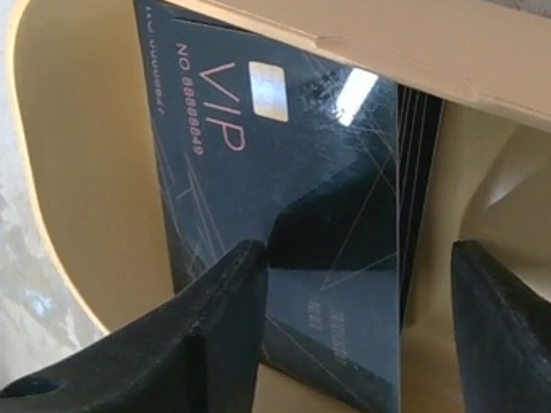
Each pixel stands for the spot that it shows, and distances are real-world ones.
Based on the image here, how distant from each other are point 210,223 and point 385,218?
0.048 metres

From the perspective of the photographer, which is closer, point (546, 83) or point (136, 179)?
point (546, 83)

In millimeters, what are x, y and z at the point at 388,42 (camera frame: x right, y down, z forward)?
(16, -24, 100)

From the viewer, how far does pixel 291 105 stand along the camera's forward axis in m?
0.130

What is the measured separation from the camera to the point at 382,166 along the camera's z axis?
0.125m

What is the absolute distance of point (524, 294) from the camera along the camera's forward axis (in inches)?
4.20

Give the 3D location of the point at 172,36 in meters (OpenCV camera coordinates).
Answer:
(-0.020, -0.034, 0.142)

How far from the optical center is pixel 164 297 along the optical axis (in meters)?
0.190

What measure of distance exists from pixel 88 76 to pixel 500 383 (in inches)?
4.46

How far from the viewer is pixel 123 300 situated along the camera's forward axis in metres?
0.186

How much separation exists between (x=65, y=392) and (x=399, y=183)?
2.81 inches

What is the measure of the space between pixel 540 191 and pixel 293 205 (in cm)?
4.9

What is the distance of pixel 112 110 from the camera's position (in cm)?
17.2

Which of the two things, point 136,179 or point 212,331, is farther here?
point 136,179

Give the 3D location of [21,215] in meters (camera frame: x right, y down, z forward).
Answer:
(-0.098, 0.003, 0.289)

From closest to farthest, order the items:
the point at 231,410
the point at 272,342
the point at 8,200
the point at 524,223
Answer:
the point at 231,410
the point at 524,223
the point at 272,342
the point at 8,200

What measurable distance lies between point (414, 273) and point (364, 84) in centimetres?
5.6

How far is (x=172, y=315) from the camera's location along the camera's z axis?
10.4 cm

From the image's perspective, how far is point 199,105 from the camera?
146 mm

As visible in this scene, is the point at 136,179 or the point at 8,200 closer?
the point at 136,179

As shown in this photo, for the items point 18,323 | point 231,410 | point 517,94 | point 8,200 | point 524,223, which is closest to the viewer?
point 517,94

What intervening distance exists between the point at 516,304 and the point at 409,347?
0.072m

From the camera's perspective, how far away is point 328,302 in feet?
0.492
